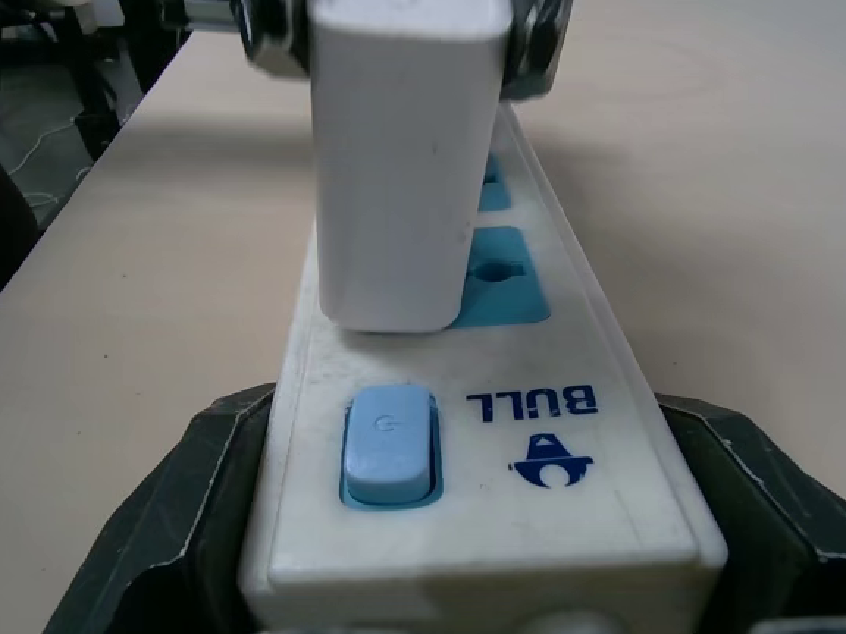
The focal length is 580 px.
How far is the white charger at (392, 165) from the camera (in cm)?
7.2
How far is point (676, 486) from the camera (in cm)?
6.7
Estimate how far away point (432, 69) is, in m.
0.07
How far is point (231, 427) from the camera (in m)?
0.08
